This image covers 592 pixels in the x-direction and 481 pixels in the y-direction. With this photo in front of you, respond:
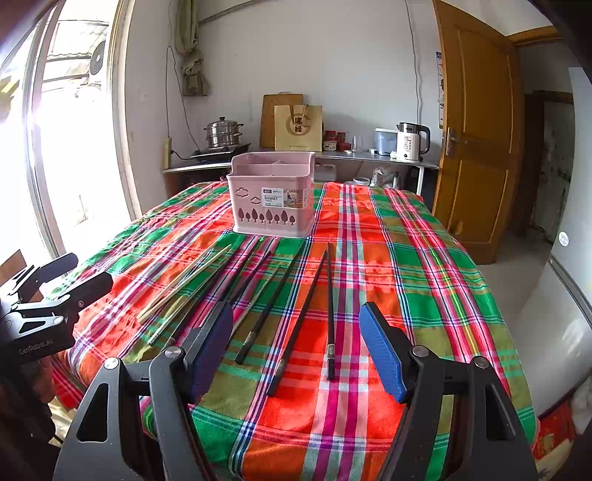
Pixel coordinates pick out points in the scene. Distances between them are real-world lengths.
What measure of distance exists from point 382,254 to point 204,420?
0.321 meters

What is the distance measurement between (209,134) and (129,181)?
64.9cm

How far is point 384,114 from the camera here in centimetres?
139.4

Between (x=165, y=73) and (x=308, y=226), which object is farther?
(x=165, y=73)

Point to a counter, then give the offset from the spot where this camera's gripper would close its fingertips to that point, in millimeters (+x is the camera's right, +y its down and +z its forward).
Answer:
(370, 157), offset (464, -590, 1128)

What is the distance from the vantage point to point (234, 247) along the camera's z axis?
375 millimetres

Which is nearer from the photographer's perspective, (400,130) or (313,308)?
(313,308)

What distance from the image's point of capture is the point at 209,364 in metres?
0.075

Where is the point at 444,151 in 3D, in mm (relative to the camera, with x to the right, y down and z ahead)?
(910, -582, 1065)

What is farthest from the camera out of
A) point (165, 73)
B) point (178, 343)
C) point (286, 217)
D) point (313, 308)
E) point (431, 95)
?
point (431, 95)

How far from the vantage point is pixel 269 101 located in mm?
1472

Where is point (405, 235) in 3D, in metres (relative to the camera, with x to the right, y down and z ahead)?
(0.210, -0.025, 0.394)

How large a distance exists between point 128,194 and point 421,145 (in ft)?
6.204

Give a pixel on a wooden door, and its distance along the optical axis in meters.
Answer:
(473, 140), 0.975 meters

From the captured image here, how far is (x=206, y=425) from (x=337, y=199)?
1.817 ft

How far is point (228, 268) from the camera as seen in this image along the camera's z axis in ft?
1.067

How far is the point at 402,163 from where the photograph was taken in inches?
44.64

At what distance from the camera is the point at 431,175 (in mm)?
1187

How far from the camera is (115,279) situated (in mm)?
289
